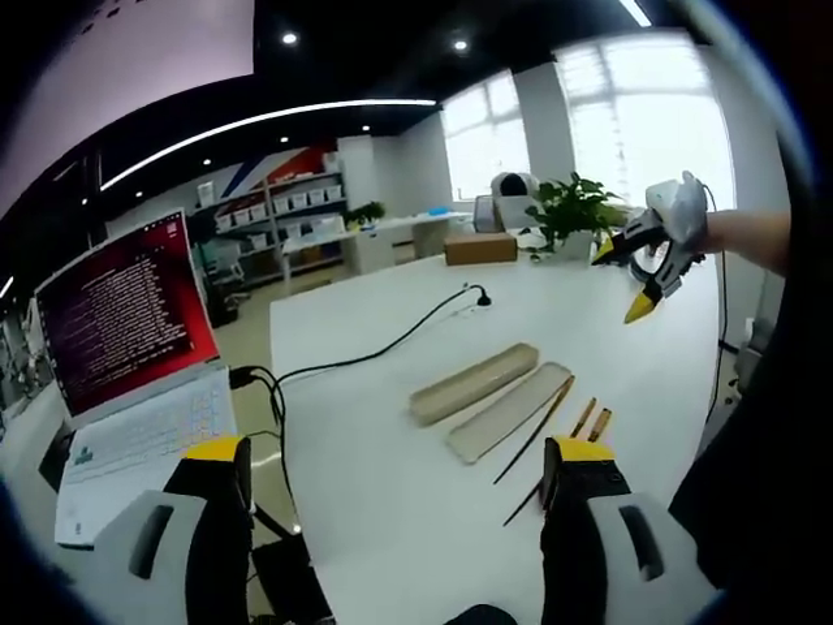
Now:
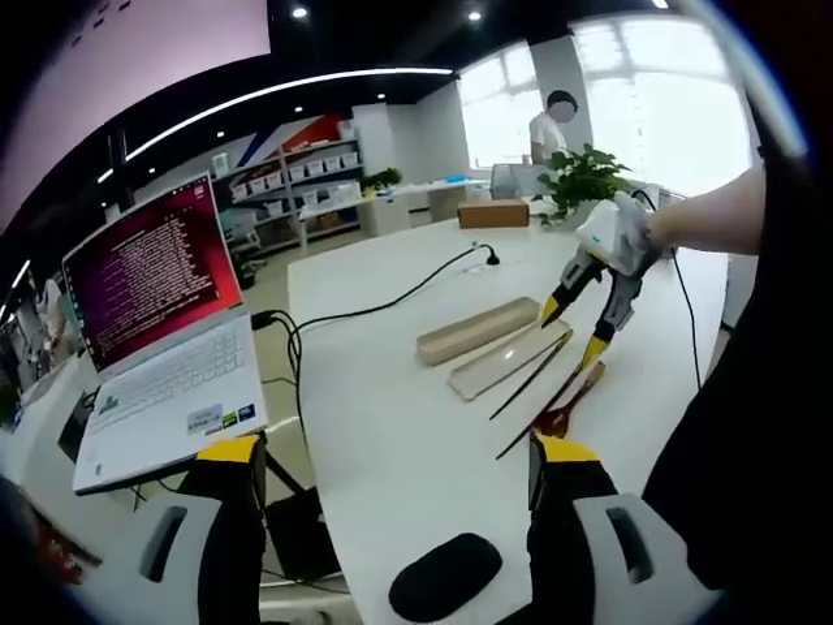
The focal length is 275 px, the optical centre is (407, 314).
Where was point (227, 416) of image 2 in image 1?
hidden
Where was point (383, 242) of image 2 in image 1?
[367, 281]
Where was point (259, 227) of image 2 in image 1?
[243, 259]
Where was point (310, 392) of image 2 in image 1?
[296, 455]
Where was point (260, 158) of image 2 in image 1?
[245, 188]
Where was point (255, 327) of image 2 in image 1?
[234, 385]
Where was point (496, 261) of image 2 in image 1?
[487, 301]
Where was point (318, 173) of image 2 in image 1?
[302, 206]
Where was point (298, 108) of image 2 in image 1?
[284, 138]
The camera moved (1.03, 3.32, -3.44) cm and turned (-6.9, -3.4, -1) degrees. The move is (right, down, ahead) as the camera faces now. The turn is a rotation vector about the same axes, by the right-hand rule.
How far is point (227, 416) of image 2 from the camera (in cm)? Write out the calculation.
In image 1: hidden, so can't triangulate
Depth by eye ≈ 21.1 cm
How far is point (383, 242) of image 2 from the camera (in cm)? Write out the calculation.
In image 1: (367, 281)
Lens distortion: small
Corrected for the turn = (367, 281) rotated by (6.9, 3.4, 1) degrees = (384, 247)
Shift in y = 247 - 242 = 5 px, too small to triangulate
Depth by eye ≈ 105.3 cm
